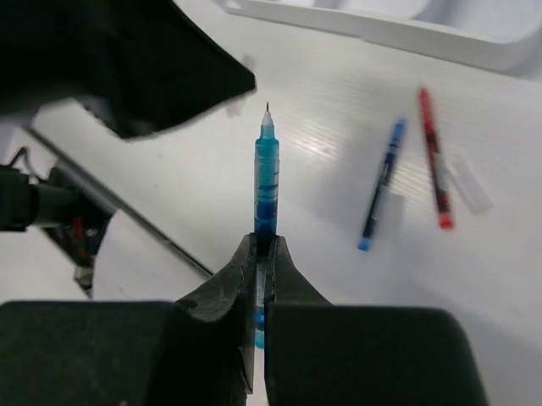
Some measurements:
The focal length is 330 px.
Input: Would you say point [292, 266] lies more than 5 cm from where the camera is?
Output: yes
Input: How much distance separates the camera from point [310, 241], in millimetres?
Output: 314 mm
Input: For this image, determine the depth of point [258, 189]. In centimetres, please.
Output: 13.6 cm
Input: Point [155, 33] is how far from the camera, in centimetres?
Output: 15.8 cm
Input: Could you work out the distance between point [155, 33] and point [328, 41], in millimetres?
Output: 213 mm
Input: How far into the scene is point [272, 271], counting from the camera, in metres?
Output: 0.101 m
